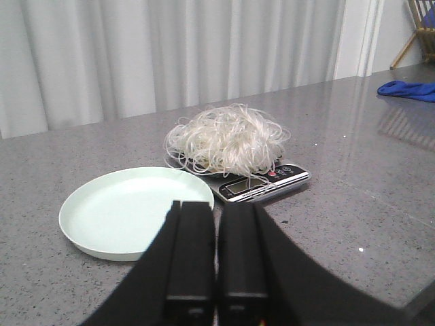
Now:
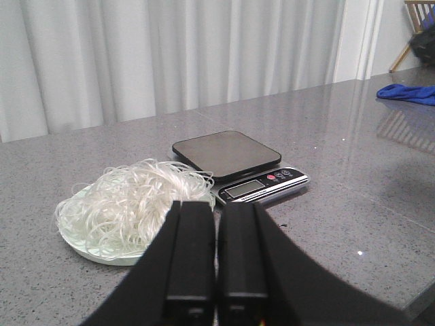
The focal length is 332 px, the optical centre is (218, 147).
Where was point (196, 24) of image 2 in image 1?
[196, 20]
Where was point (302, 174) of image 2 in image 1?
[303, 170]
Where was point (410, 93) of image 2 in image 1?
[411, 90]
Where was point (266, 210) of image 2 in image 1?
[267, 207]
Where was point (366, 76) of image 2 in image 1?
[367, 73]
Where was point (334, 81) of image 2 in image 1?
[335, 78]
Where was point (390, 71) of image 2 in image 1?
[391, 68]
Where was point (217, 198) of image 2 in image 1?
[217, 194]
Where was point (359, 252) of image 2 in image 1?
[360, 249]
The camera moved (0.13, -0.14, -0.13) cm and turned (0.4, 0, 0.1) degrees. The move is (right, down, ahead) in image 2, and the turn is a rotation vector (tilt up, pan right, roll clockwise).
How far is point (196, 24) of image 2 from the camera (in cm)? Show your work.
Same point in image 1: (196, 20)
Lens distortion: small
Corrected for the turn = (196, 20) rotated by (-0.4, 0, -0.1) degrees = (196, 23)
Disparity in y = 23 - 24 = -1 px, too small to triangulate
Depth ≈ 80.6 cm
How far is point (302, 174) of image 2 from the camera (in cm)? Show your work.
Same point in image 1: (303, 170)
Lens distortion: small
Corrected for the turn = (303, 170) rotated by (-0.4, 0, -0.1) degrees = (303, 172)
Disparity in y = 172 - 174 = -2 px, too small to triangulate
Depth ≈ 49.1 cm
